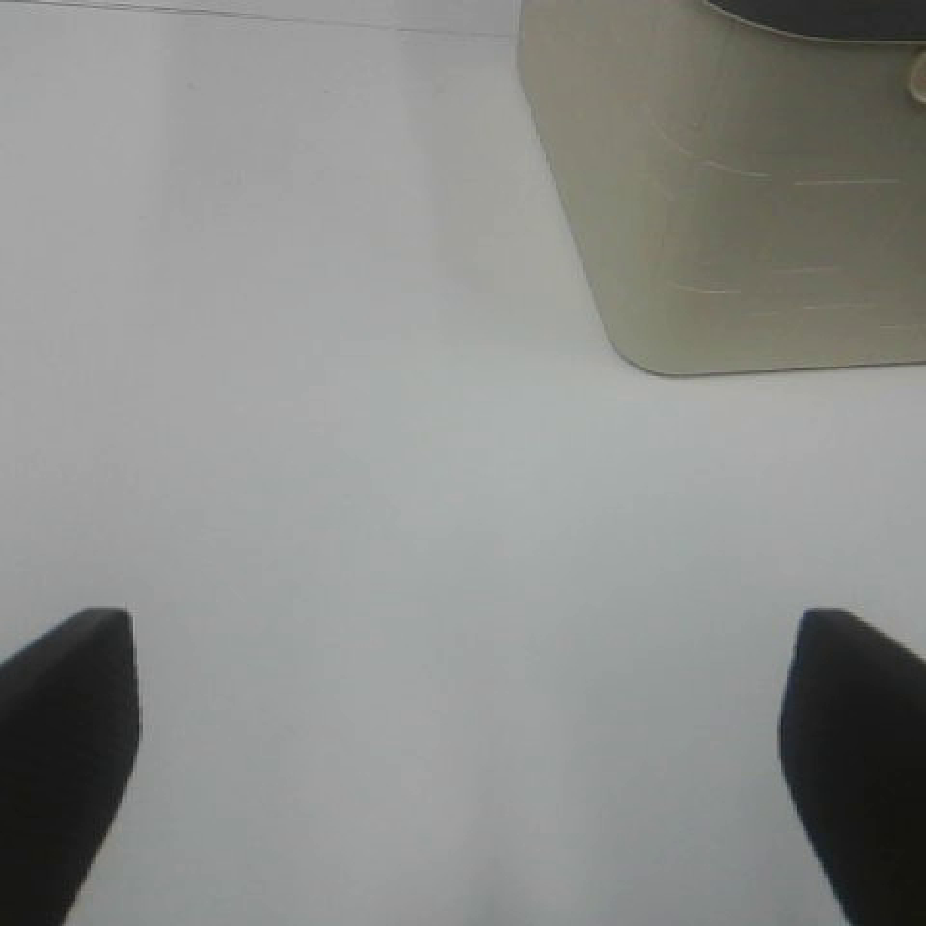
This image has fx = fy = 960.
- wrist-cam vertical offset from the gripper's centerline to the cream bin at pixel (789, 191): up 2cm
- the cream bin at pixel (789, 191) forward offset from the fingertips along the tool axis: 29cm
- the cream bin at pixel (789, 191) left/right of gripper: right
